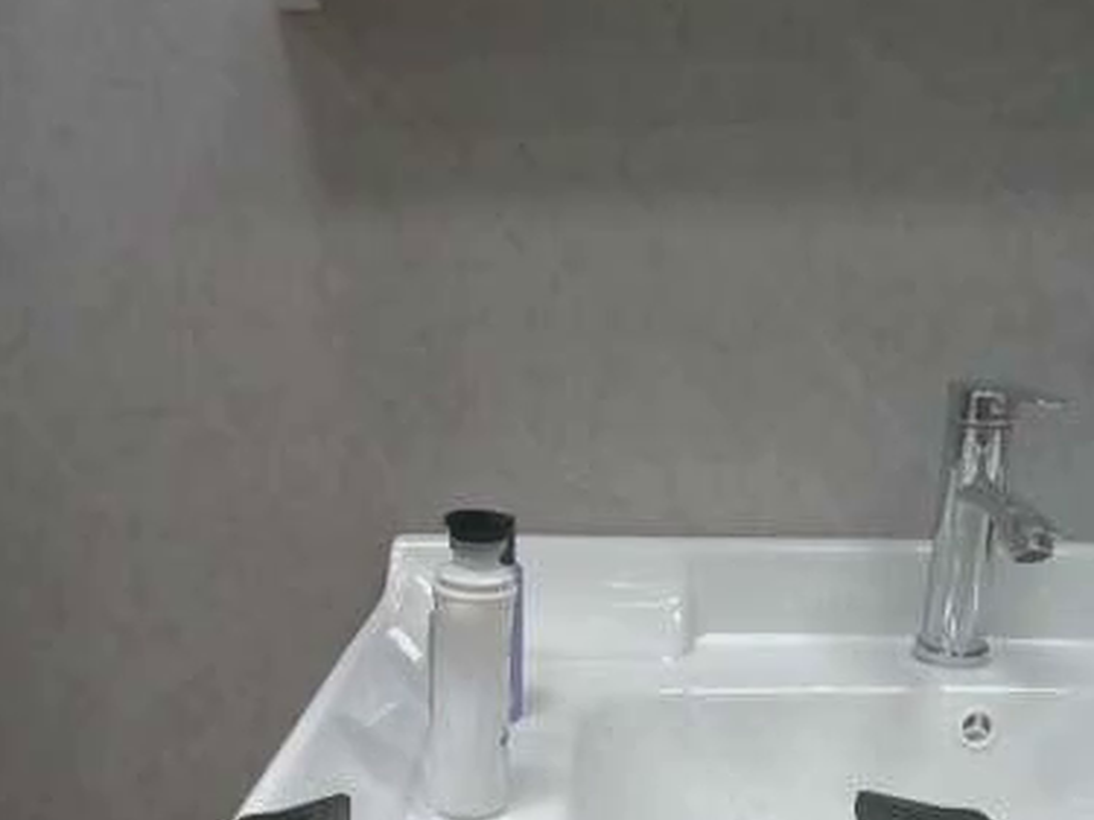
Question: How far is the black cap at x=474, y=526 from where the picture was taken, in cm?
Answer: 52.2 cm.

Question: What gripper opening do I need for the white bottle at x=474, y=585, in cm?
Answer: 3.7 cm.

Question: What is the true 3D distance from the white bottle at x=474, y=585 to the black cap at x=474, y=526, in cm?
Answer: 2.7 cm.

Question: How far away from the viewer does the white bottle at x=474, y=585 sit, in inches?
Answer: 20.4 in.

